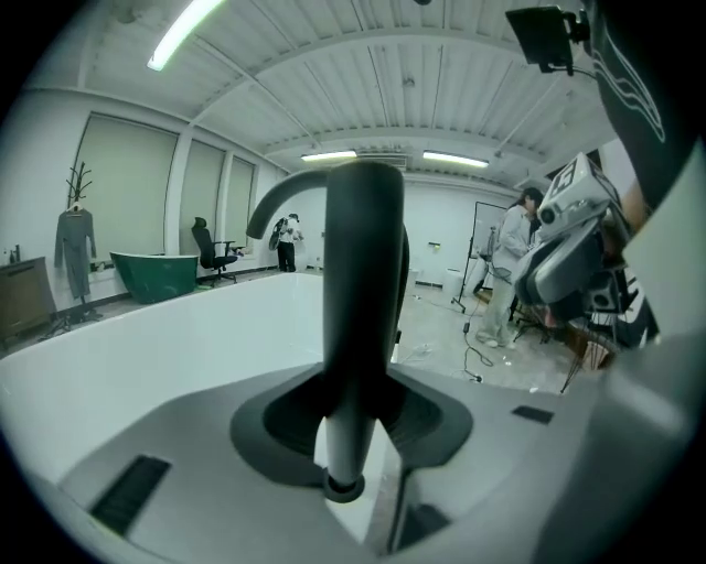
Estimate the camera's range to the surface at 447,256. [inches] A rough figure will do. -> 141in.
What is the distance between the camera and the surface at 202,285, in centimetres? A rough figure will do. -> 215cm.
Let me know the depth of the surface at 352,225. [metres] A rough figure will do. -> 0.07m.
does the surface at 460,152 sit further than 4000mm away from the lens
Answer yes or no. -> No.
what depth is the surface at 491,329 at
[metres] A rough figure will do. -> 1.37m.
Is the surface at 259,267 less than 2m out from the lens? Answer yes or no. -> No.
